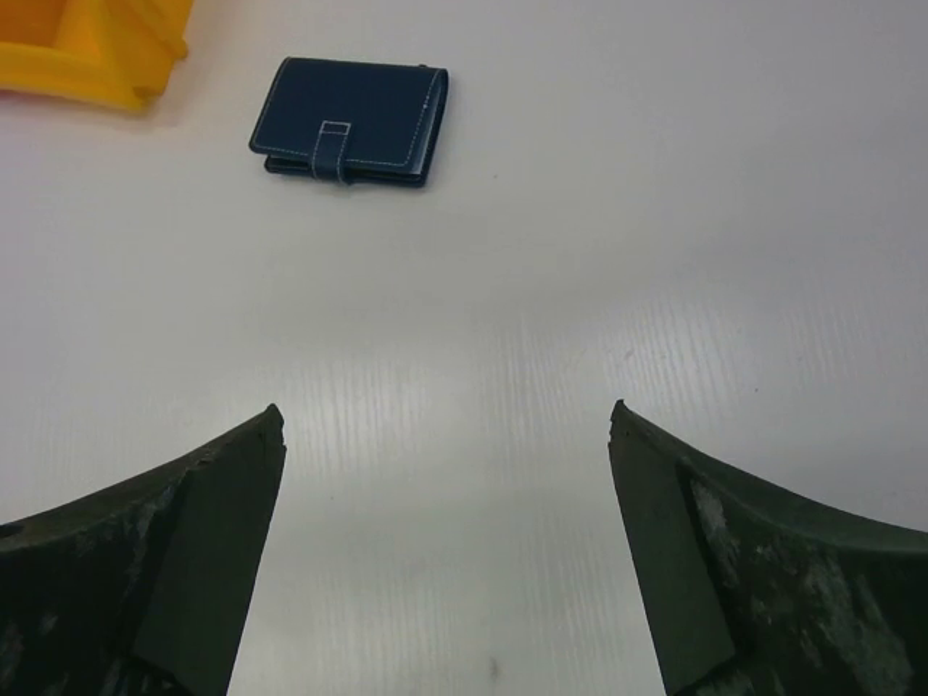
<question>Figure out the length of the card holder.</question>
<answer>approximately 4.3 inches</answer>
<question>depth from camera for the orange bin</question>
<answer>approximately 13.1 inches</answer>
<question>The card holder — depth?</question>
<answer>approximately 13.0 inches</answer>
